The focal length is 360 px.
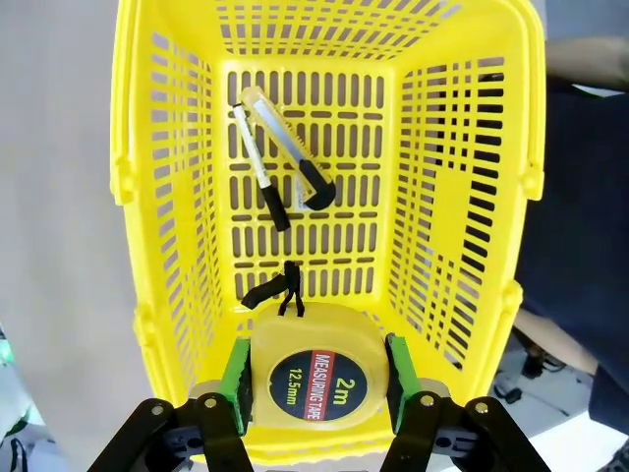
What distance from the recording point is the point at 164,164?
20.8cm

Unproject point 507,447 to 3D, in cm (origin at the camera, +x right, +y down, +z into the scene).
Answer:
(5.1, 5.3, 7.3)

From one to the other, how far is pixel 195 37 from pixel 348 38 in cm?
12.8

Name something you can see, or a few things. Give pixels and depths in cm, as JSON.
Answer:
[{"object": "utility knife", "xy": [287, 147], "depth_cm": 34.1}, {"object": "yellow basket", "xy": [178, 177], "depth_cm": 23.4}, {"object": "tape measure", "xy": [313, 376], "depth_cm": 12.1}]

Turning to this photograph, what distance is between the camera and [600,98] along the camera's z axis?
0.958ft

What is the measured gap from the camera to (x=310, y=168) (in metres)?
0.35

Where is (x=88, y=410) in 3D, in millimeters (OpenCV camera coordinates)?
(-346, 254, 427)

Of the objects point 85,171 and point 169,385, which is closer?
point 169,385

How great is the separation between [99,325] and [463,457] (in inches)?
17.29

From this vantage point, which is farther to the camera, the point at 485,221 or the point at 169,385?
the point at 485,221

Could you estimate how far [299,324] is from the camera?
0.393ft

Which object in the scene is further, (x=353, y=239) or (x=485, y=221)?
(x=353, y=239)

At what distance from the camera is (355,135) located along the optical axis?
361 millimetres

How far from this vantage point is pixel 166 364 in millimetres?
211

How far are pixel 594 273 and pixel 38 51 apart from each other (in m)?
0.64

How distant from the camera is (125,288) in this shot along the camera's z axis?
14.93 inches

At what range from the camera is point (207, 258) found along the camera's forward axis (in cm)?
32.3

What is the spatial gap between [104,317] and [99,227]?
0.381 ft
